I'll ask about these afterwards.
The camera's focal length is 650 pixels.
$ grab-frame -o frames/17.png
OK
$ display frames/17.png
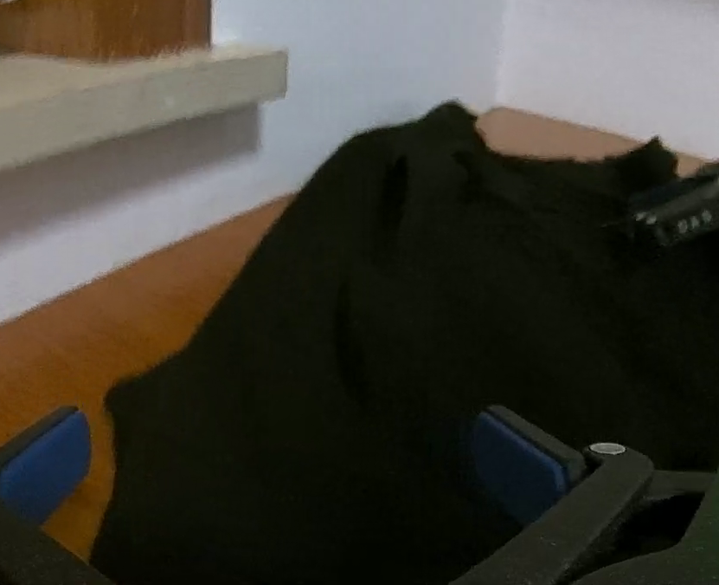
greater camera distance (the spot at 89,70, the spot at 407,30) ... spot at 407,30
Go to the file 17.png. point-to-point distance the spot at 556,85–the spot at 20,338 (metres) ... 0.712
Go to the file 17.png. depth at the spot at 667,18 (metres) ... 0.689
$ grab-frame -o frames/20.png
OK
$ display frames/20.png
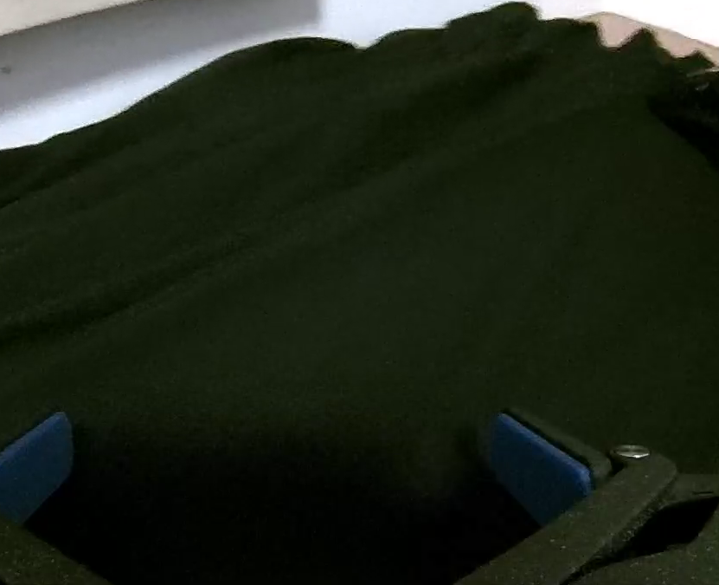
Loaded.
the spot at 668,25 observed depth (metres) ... 0.705
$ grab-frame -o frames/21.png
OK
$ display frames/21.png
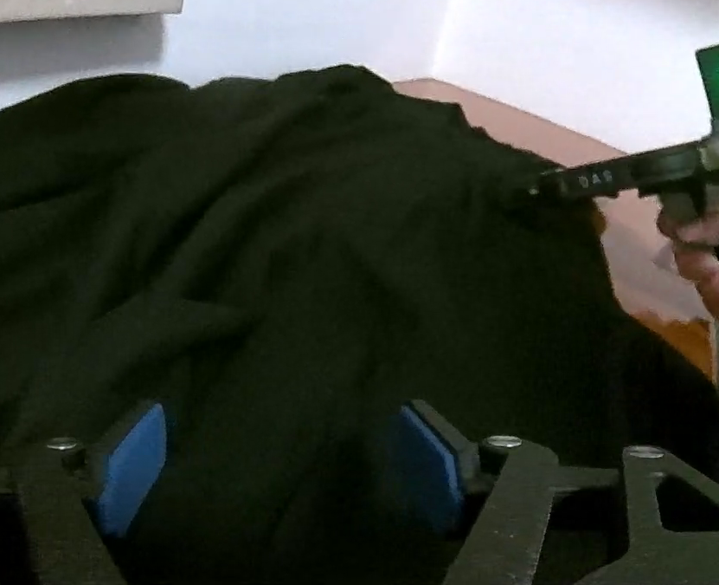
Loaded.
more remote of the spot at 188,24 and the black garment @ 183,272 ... spot at 188,24
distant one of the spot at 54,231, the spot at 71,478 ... spot at 54,231
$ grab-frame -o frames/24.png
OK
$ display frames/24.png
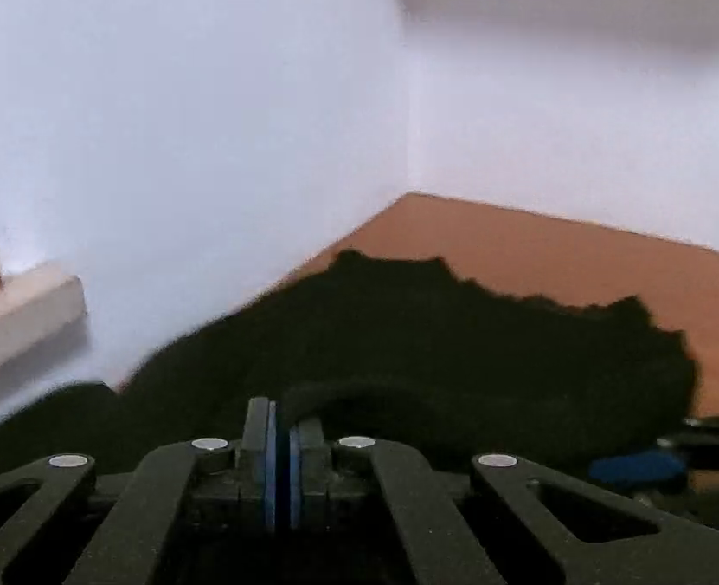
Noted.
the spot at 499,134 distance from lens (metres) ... 0.749
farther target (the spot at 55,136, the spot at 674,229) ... spot at 674,229
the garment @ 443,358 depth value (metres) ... 0.459
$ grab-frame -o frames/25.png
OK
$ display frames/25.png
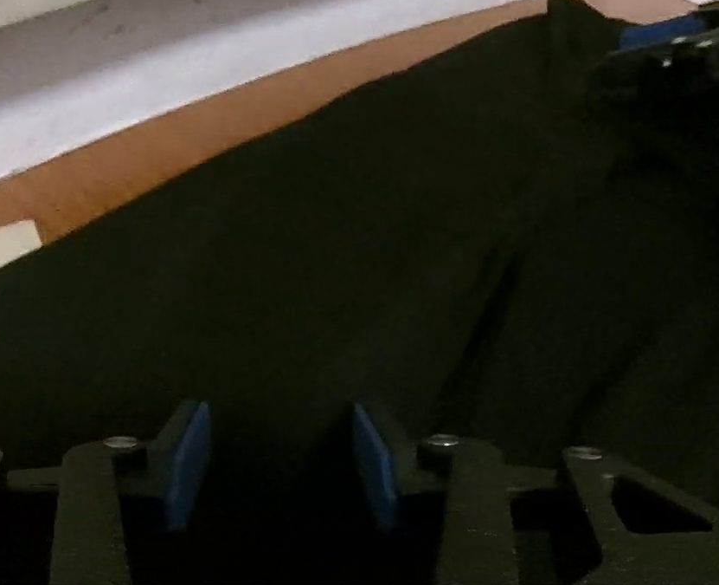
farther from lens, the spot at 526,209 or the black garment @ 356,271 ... spot at 526,209
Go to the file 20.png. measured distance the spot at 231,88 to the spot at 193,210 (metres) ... 0.108
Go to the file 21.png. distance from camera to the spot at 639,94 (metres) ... 0.776
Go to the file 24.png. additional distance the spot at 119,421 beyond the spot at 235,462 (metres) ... 0.250
